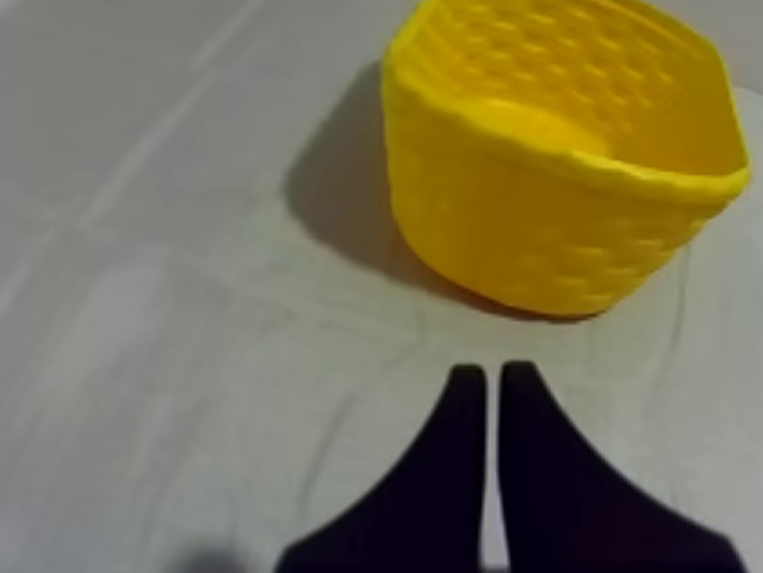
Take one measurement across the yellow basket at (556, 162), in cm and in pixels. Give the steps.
True size ≈ 17.3 cm
Edges: (384, 60), (706, 221)
Size in the image = √((706 − 384)² + (221 − 60)²) = 360 px
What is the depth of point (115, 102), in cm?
42.4
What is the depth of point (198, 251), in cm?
35.4
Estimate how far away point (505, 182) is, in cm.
31.4
